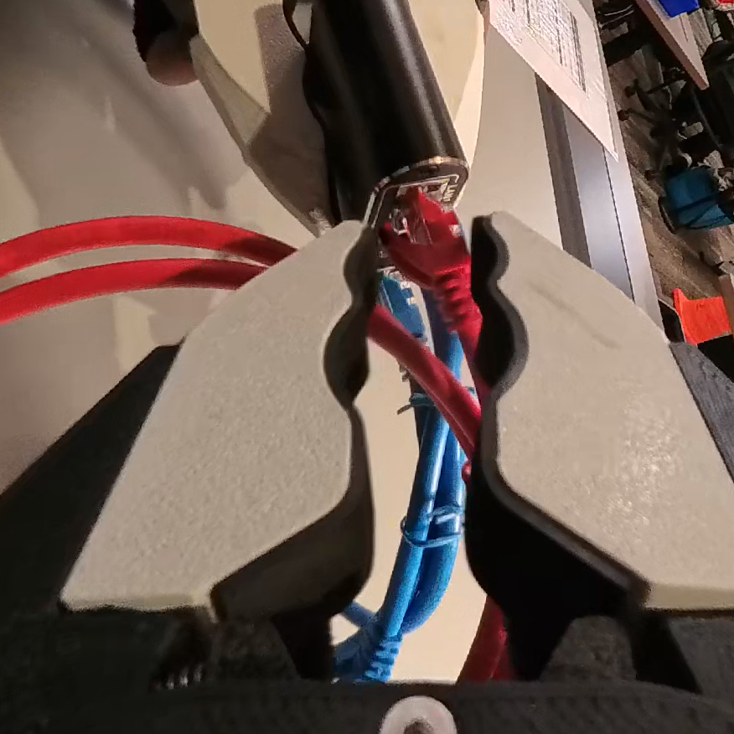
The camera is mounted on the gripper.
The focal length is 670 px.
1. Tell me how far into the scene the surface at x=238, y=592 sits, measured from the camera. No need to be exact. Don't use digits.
Seven centimetres.
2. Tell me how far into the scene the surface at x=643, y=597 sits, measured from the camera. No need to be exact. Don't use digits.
Six centimetres.
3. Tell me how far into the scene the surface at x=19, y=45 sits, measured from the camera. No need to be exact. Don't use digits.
Twenty-three centimetres.
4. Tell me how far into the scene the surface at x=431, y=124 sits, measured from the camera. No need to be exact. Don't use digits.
Thirteen centimetres.
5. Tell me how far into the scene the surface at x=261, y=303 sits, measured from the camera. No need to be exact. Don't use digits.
Ten centimetres.
